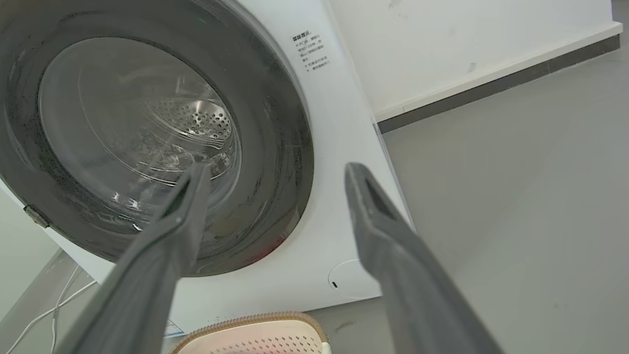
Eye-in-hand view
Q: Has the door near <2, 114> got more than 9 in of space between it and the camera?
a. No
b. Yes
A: b. Yes
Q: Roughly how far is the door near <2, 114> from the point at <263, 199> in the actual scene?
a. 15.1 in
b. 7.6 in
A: a. 15.1 in
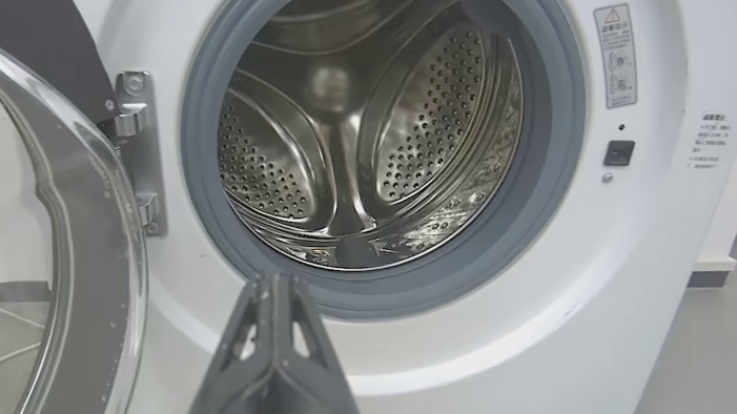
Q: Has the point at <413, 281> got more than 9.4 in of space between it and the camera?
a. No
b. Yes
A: b. Yes
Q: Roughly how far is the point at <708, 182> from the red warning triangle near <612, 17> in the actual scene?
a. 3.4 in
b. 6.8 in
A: b. 6.8 in
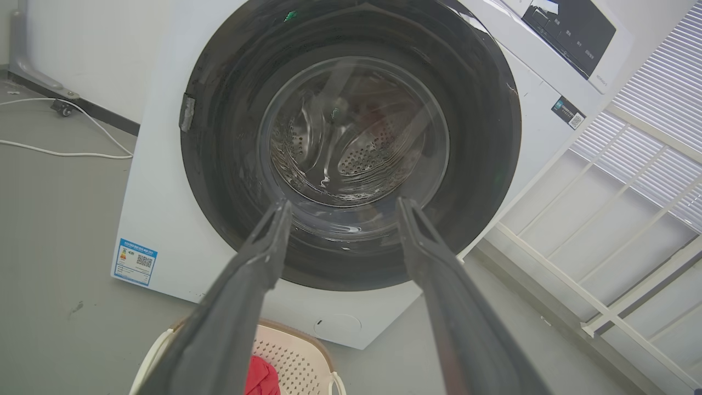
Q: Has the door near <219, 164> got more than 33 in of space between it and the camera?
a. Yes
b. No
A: b. No
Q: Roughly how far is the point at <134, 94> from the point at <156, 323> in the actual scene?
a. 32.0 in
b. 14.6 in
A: a. 32.0 in
